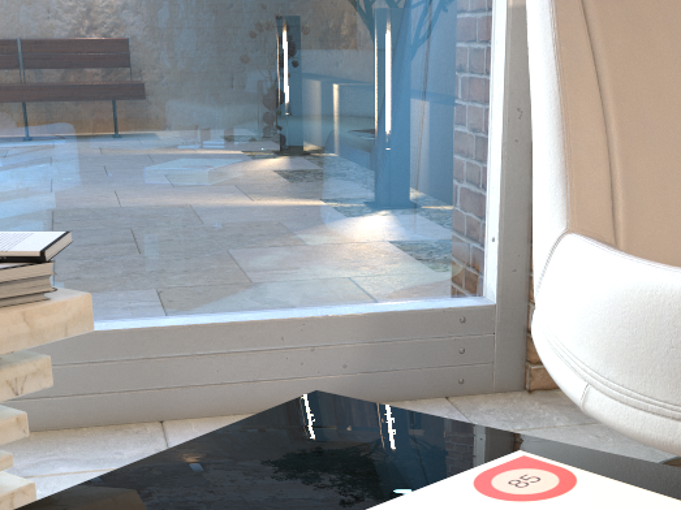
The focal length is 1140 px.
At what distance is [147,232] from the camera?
8.60 ft

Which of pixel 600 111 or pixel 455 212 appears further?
pixel 455 212

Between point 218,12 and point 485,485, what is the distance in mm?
1646

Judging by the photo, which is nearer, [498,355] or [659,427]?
[659,427]

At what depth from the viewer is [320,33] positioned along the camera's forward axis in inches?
104

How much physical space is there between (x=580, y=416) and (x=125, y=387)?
1.06m

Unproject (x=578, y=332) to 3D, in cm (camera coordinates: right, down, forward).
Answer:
(40, 13, 189)

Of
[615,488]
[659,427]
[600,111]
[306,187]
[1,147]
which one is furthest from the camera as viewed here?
[306,187]

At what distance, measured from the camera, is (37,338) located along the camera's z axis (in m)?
1.59

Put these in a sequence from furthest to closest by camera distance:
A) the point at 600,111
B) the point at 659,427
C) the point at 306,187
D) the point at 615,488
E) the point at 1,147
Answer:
the point at 306,187 > the point at 1,147 > the point at 600,111 > the point at 659,427 > the point at 615,488

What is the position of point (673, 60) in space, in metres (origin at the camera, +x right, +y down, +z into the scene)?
(0.65, -0.37, 2.31)

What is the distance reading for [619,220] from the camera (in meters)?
2.16

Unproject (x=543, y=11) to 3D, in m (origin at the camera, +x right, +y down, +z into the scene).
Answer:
(0.38, -0.45, 2.24)

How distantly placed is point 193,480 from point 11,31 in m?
1.44

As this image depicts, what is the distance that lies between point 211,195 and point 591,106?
90 cm

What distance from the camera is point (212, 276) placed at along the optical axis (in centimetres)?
267

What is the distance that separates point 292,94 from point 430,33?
0.34 metres

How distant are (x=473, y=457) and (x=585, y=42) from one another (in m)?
1.06

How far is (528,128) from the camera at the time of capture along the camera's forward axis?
2.72m

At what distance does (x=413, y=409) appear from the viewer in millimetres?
2702

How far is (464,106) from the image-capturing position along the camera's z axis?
274 centimetres

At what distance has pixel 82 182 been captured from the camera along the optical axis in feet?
8.44

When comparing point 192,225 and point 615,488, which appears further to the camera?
point 192,225
